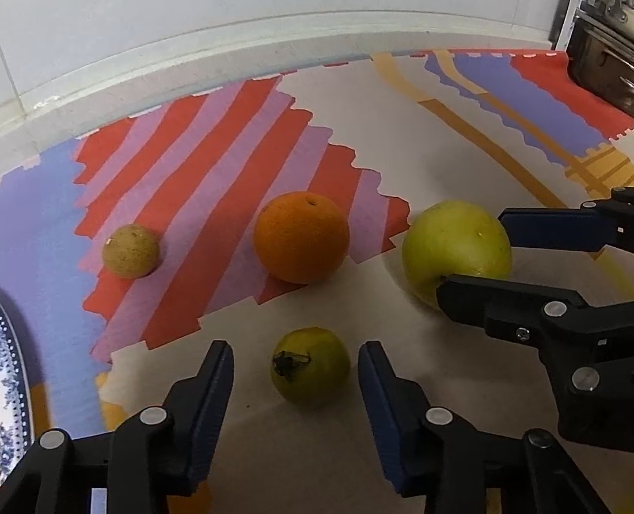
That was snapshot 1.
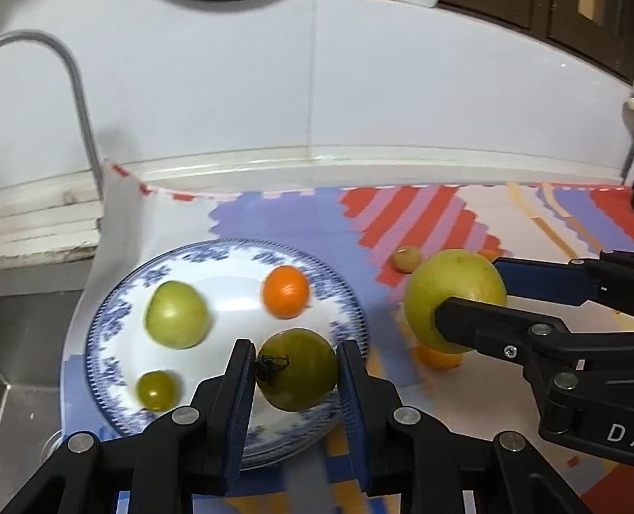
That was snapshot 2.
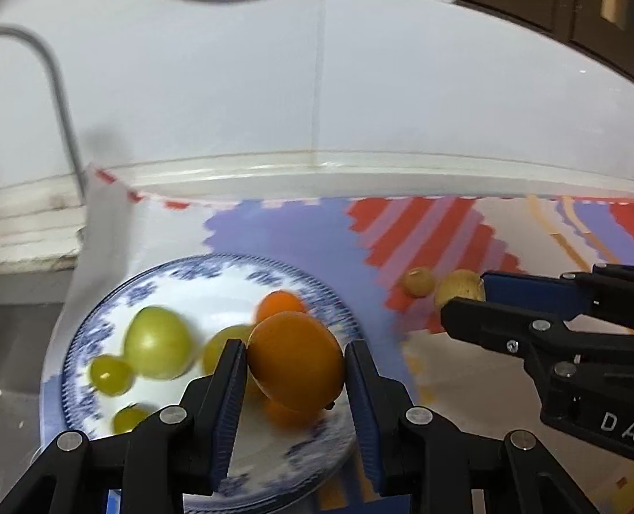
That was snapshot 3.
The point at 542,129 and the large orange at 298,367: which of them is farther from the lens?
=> the point at 542,129
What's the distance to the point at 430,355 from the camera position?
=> 10.1 inches
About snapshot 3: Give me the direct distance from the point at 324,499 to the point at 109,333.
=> 7.7 inches
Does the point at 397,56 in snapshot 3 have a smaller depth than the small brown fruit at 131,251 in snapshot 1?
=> no
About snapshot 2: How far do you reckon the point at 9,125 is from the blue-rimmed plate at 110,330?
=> 12.0 inches
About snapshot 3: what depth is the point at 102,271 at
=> 10.6 inches
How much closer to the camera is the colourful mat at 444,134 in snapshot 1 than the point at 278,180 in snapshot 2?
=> 6.5 inches
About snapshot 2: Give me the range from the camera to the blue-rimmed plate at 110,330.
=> 9.7 inches
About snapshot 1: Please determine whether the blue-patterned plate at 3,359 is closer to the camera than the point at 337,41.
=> yes
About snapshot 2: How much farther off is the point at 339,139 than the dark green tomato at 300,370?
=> 12.2 inches
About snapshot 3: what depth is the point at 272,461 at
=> 7.0 inches
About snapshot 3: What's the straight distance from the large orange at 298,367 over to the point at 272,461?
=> 4.2 inches
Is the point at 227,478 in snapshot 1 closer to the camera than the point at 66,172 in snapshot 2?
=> yes
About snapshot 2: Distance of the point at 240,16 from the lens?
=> 11.7 inches
